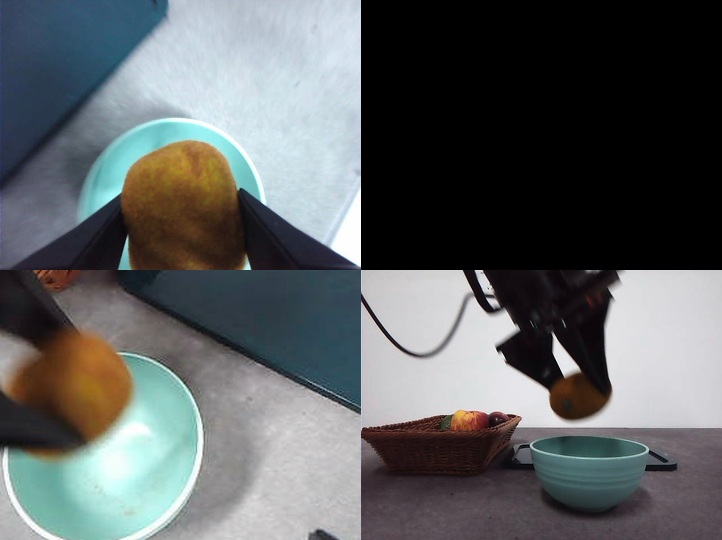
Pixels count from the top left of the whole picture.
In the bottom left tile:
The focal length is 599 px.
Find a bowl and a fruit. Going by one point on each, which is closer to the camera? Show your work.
Bowl: at (149, 476), depth ≈ 38.9 cm
Fruit: at (74, 385), depth ≈ 27.0 cm
Comparison: 27.0 < 38.9
Closer: fruit
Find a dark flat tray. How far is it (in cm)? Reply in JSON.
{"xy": [329, 277], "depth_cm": 40.8}
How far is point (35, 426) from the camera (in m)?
0.253
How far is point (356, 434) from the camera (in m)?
0.366
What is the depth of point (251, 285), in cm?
42.2
